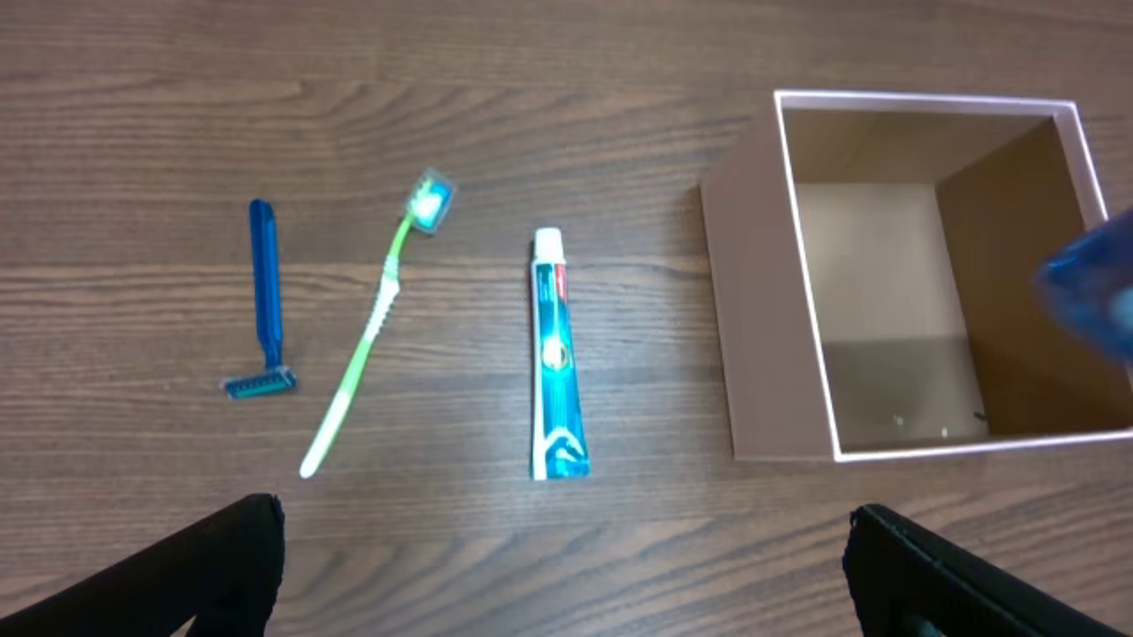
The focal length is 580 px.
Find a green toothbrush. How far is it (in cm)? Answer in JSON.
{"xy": [431, 200], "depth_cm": 34.3}
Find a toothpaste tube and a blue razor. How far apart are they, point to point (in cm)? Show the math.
Toothpaste tube: at (560, 457), depth ≈ 32.2 cm
Blue razor: at (277, 381), depth ≈ 30.9 cm
Difference in the image plane ≈ 15.9 cm
Depth difference = 32.2 - 30.9 = 1.3 cm
Total distance = sqrt(difference in the image plane^2 + depth difference^2) = sqrt(15.9^2 + 1.3^2) = 16.0 cm
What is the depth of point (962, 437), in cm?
37.5
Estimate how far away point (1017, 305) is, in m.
0.359
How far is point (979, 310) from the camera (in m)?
0.385
